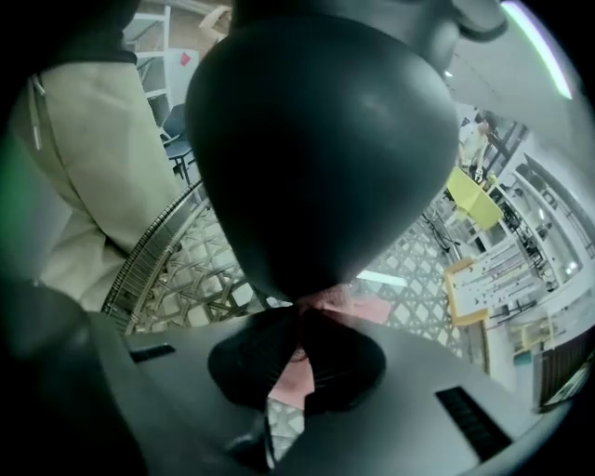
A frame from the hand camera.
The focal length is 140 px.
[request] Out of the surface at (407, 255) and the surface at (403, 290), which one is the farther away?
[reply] The surface at (407, 255).
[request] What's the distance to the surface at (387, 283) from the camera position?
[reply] 0.179 meters.
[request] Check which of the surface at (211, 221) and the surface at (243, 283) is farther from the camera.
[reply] The surface at (211, 221).
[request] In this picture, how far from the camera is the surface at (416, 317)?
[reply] 0.149 meters.
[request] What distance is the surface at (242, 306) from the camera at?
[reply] 0.140 meters.
